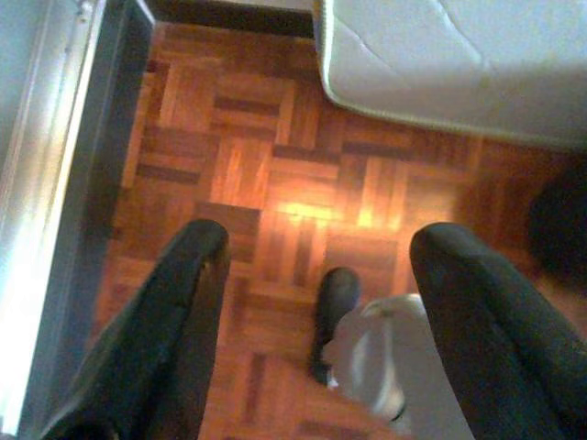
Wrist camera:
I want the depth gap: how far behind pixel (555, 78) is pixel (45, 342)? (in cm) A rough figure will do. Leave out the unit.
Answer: 17
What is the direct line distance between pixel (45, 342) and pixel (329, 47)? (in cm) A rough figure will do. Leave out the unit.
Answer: 57
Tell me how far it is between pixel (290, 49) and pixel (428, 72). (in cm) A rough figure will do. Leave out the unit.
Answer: 37
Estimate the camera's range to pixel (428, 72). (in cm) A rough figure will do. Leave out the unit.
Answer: 41
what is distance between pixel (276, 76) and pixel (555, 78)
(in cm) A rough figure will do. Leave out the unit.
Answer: 46
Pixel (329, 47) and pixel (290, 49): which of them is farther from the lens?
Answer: pixel (290, 49)
